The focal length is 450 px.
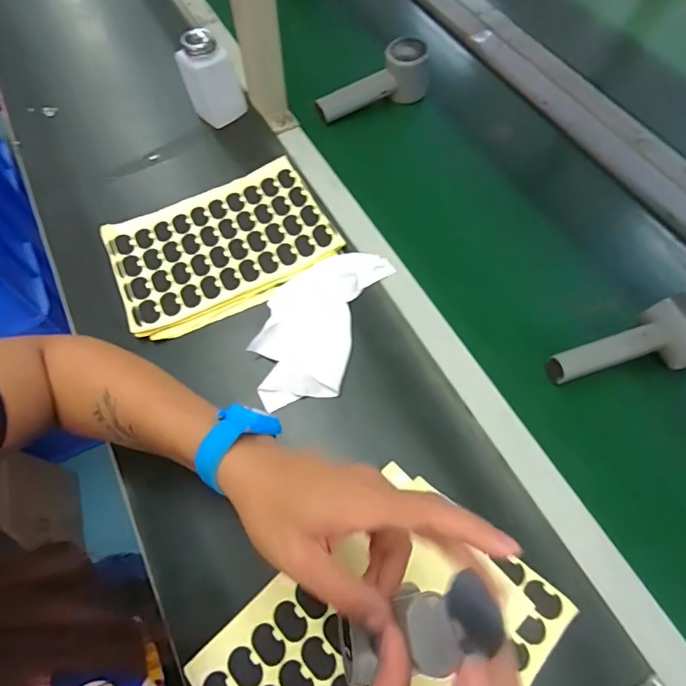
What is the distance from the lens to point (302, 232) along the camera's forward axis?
0.495 metres

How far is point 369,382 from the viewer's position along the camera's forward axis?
42.3 cm

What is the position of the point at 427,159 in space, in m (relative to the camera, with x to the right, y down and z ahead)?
(0.114, -0.245, 0.599)

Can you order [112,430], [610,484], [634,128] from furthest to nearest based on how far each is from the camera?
[610,484] → [634,128] → [112,430]

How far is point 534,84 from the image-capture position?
62.8cm

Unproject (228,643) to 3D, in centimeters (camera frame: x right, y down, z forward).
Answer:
(-8.7, 22.7, 33.7)

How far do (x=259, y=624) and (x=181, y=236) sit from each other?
39.1cm

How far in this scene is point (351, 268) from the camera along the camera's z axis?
46.4cm

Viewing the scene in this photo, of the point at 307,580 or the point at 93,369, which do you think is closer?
the point at 307,580

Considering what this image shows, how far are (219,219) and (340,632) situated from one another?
1.387 feet

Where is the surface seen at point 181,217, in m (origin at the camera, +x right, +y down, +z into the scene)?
(-0.186, -0.145, 0.515)

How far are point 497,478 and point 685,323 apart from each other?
0.722 feet

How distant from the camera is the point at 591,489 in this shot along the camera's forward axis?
0.706 metres

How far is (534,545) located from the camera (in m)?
0.363

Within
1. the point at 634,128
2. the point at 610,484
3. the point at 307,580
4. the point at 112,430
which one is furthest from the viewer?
the point at 610,484

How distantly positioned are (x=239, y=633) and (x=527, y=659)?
0.702ft

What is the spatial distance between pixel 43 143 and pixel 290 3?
452 mm

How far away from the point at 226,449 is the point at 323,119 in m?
0.478

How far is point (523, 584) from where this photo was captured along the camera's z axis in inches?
13.63

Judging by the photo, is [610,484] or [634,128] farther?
[610,484]

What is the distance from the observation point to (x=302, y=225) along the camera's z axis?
0.499 m

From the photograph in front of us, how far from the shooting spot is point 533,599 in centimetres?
34.3

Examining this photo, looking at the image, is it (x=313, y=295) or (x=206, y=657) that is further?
(x=313, y=295)
